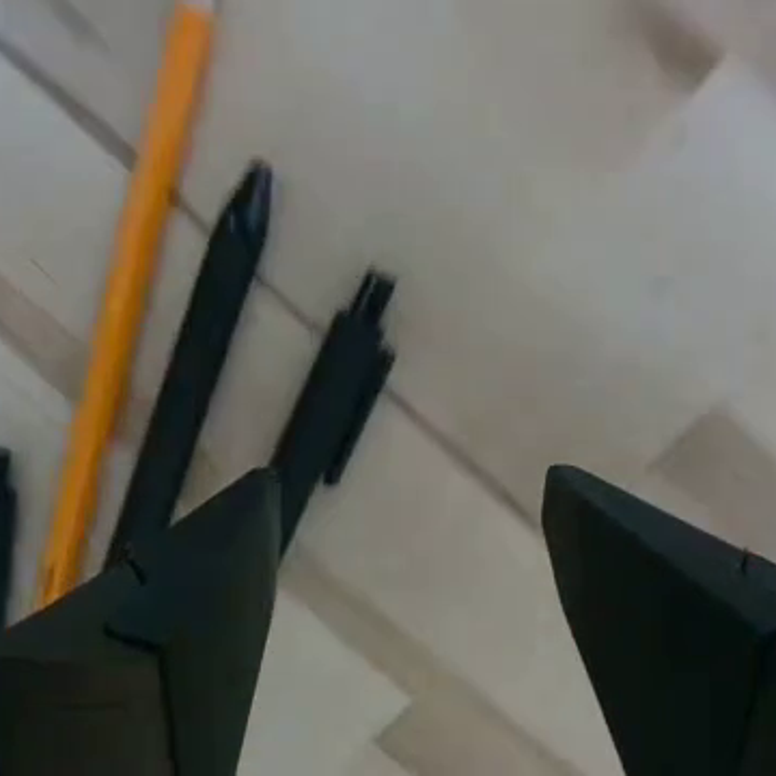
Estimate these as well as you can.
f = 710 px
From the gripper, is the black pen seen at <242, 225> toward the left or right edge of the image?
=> Left.
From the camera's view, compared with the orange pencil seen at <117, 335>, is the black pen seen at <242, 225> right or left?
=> Right.
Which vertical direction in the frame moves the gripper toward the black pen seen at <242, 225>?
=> Up.
